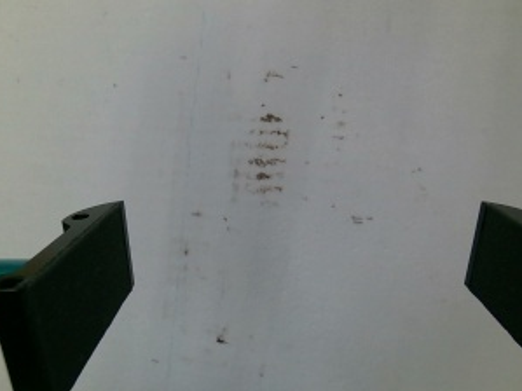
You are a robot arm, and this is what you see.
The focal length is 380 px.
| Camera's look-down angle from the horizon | 85° |
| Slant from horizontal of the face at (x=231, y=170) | 0° |
